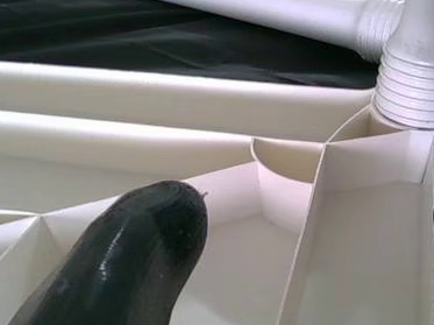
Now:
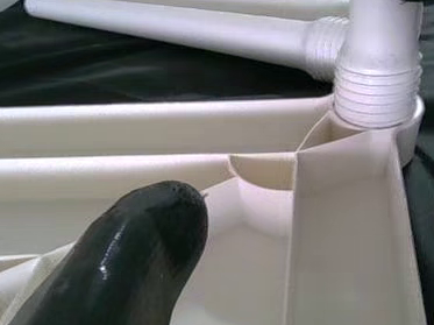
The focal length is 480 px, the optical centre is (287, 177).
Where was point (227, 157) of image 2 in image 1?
[250, 140]
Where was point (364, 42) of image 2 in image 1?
[416, 30]
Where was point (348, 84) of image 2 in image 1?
[393, 73]
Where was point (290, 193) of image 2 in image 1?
[310, 187]
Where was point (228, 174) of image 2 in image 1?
[249, 157]
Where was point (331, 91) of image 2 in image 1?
[374, 82]
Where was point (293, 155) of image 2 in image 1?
[322, 146]
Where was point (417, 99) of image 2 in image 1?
out of view
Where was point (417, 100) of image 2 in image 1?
out of view
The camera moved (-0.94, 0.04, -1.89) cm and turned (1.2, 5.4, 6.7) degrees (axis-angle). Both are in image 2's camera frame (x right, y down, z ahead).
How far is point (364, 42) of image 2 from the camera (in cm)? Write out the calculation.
Same point in image 1: (416, 30)
Lens distortion: small
Corrected for the turn = (416, 30) rotated by (-1.2, -5.4, -6.7) degrees = (351, 32)
Shift in x = 351 - 364 = -13 px
Pixels from centre = 351 - 287 = 64 px
Depth = (focal length · move right - pixels from centre · move ahead) / shift = (480 · (-0.94) - 64 · (-1.89)) / (-13) = (-451.2 - (-120.96)) / (-13) = -330.24 / (-13) = 25.4 cm
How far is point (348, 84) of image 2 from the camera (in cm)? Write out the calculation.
Same point in image 1: (393, 73)
Lens distortion: small
Corrected for the turn = (393, 73) rotated by (-1.2, -5.4, -6.7) degrees = (334, 76)
Shift in x = 334 - 348 = -14 px
Pixels from centre = 334 - 287 = 47 px
Depth = (focal length · move right - pixels from centre · move ahead) / shift = (480 · (-0.94) - 47 · (-1.89)) / (-14) = (-451.2 - (-88.83)) / (-14) = -362.37 / (-14) = 25.9 cm
